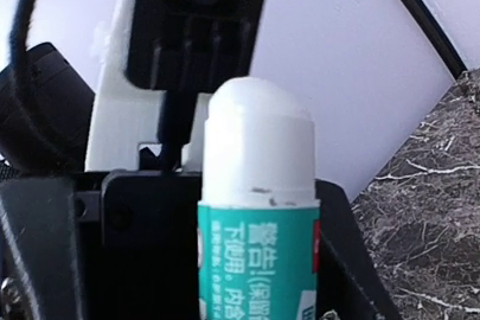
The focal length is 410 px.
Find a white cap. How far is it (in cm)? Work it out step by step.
Pixel: (260, 129)
Opposite edges: (205, 142), (314, 142)
Size in the image = 314 - 205 = 109 px
Actual size ≈ 1.9 cm
Depth = focal length * actual size / size in the image = 410 * 1.9 / 109 = 7.1 cm
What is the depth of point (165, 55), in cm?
9.8
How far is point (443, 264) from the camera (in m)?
0.458
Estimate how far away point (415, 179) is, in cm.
63.8
